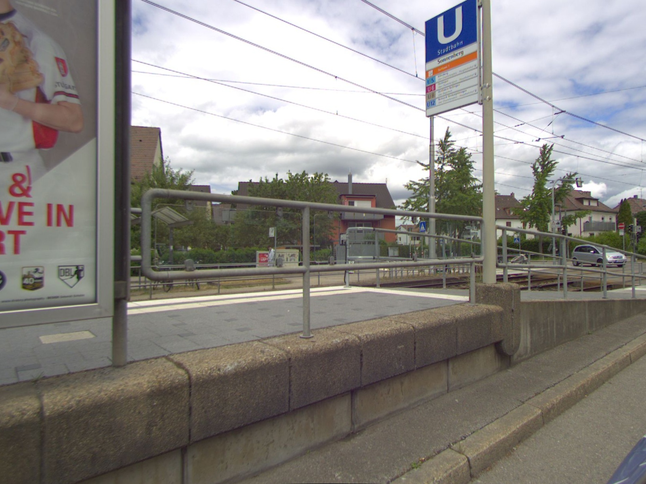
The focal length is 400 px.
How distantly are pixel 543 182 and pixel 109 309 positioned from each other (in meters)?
46.9

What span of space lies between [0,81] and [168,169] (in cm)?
2816

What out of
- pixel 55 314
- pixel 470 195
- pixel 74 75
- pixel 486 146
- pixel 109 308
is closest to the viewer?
pixel 74 75

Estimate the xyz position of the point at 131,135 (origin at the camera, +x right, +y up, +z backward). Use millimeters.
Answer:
(-1013, 545, -2145)

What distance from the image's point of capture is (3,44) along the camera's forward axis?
1709 millimetres

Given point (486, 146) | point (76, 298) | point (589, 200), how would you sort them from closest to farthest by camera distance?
point (486, 146)
point (76, 298)
point (589, 200)

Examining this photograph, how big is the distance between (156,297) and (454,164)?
36.3m

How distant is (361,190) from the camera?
2017 inches

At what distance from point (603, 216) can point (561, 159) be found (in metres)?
26.4

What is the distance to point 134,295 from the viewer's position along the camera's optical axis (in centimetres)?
1269

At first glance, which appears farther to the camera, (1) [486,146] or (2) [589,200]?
(2) [589,200]

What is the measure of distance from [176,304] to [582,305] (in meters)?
9.28

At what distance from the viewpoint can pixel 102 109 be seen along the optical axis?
6.37 feet

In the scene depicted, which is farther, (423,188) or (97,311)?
(423,188)

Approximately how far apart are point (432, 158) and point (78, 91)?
810 inches

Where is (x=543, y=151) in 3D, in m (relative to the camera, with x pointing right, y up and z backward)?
(26.01, 10.27, -46.46)

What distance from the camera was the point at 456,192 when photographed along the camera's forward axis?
3702 cm

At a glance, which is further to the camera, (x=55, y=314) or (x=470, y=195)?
(x=470, y=195)

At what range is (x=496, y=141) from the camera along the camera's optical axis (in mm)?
4389

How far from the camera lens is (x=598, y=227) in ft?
199

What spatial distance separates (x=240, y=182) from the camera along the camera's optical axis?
51.6 meters

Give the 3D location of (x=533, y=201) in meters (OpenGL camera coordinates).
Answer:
(24.01, 4.50, -44.90)

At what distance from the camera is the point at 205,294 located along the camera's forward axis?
12.3 metres
